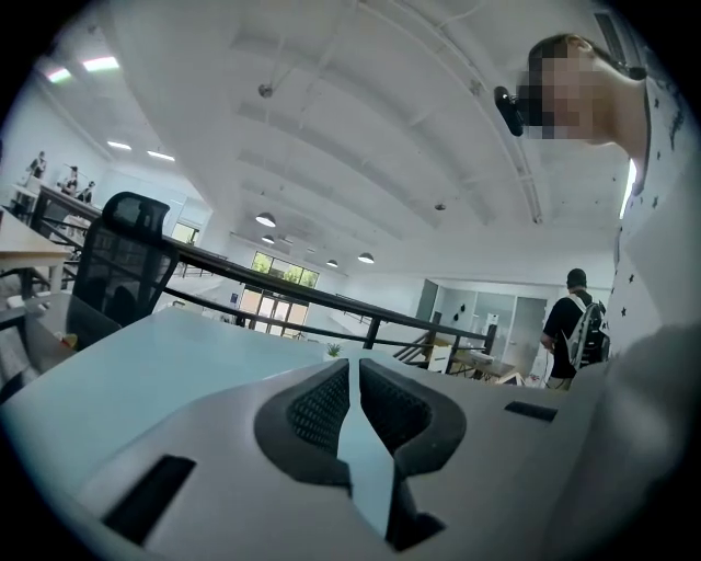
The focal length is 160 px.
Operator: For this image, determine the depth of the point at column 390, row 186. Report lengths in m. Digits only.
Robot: 3.53
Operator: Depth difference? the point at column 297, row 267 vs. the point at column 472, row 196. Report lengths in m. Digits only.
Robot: 3.93
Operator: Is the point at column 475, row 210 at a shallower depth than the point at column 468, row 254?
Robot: Yes
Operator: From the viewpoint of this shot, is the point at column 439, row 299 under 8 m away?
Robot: Yes
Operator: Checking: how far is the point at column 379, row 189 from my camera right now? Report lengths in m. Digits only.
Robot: 3.72
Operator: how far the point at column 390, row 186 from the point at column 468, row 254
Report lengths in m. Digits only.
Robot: 2.66
